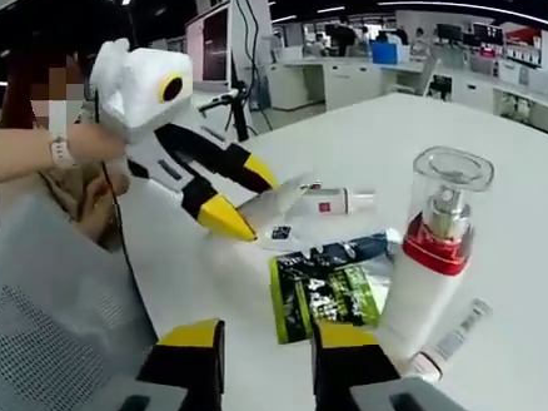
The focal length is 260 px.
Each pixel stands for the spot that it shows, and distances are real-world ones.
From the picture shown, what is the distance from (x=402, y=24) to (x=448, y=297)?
5397 millimetres

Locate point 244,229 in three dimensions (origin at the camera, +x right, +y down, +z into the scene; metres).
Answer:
(-0.023, 0.019, 0.204)

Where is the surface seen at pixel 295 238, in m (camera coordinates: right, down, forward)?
(0.027, 0.041, 0.322)

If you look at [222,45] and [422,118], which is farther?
[422,118]

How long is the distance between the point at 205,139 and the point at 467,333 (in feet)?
0.940

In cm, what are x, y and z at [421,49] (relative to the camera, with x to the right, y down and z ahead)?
(248.9, -261.8, 337.3)

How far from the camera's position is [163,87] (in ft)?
0.573

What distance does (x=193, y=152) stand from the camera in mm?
248

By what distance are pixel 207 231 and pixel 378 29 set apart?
5288mm

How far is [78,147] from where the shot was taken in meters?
0.205

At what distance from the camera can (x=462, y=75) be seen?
1760 millimetres

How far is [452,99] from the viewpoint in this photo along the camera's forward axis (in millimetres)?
1751

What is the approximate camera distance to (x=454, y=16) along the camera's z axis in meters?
2.816

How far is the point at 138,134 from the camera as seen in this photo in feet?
0.627

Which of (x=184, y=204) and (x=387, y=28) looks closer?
(x=184, y=204)

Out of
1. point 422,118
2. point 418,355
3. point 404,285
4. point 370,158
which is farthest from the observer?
point 422,118

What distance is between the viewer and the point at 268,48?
3.622 metres

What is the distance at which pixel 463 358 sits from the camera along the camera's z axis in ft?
0.507

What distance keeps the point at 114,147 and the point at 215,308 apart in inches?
7.30

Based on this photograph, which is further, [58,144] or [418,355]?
[58,144]

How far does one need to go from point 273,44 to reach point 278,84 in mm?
798

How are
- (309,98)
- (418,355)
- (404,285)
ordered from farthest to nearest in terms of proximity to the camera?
(309,98)
(418,355)
(404,285)

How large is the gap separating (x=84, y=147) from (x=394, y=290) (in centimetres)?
28.7
